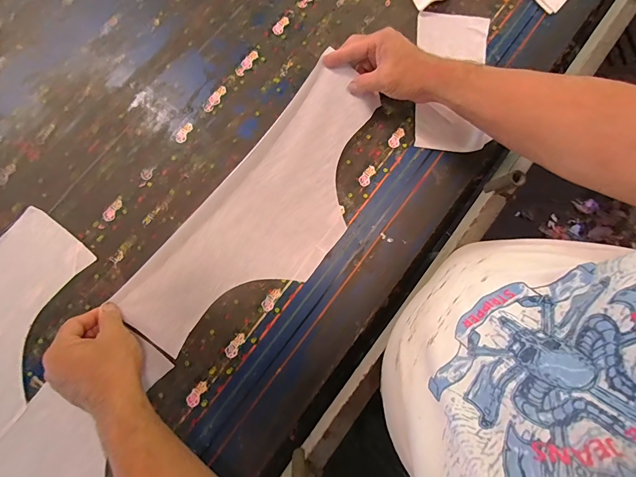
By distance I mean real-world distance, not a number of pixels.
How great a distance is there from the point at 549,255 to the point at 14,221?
66.9 centimetres

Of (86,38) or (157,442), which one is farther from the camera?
(86,38)

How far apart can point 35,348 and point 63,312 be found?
0.186 feet

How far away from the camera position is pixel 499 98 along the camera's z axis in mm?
389

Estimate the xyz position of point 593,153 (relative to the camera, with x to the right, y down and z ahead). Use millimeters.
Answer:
(275, -85, 326)

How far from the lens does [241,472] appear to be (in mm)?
427

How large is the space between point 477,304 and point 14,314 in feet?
1.846

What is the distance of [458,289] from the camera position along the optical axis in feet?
1.117

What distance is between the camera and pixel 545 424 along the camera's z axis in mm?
208

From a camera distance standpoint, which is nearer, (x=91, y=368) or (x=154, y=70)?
(x=91, y=368)

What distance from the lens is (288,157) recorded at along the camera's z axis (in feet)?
1.570

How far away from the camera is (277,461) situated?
1.684 feet

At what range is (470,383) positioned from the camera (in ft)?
0.873

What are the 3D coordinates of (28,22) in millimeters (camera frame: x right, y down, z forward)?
(-447, -333, 506)

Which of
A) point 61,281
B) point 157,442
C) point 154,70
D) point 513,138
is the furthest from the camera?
point 154,70

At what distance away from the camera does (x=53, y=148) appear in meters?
0.477

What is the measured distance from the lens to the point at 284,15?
52.2cm

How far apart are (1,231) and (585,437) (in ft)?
2.168

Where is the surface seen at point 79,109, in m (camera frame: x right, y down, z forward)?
(-0.353, -0.191, 0.484)

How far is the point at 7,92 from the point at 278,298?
0.509 m

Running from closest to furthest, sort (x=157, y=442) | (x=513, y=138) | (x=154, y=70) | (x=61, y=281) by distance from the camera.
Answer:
(x=157, y=442) → (x=513, y=138) → (x=61, y=281) → (x=154, y=70)

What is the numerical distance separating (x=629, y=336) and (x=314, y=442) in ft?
1.152

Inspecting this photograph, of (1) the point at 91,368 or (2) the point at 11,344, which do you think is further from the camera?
(2) the point at 11,344
